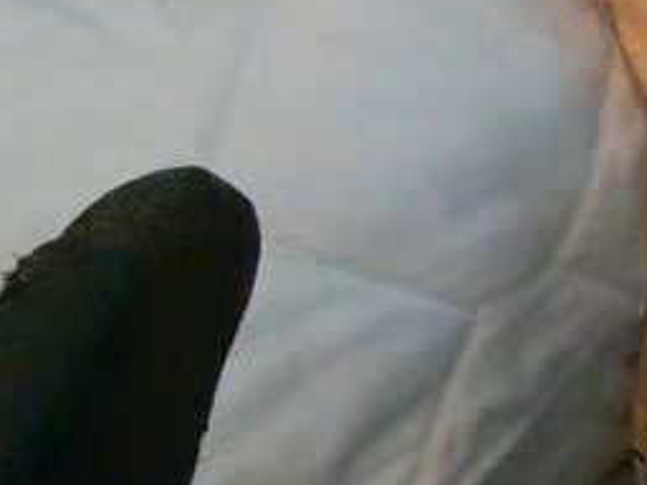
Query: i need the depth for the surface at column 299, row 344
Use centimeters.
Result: 31.6 cm
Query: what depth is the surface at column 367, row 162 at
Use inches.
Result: 12.7 in
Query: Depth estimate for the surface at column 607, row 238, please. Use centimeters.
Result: 34.7 cm
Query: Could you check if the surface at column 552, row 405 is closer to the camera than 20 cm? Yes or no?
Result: no
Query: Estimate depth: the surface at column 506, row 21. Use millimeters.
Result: 333 mm
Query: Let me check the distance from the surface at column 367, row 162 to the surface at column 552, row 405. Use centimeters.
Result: 12.3 cm
